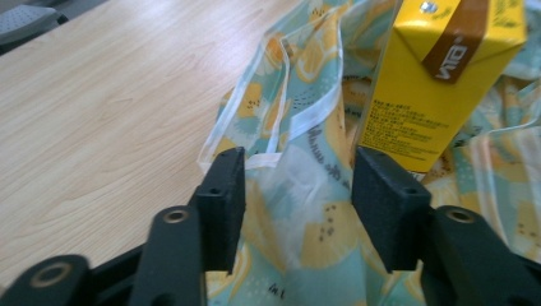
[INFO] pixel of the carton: (433, 82)
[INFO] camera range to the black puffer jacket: Can't see any black puffer jacket
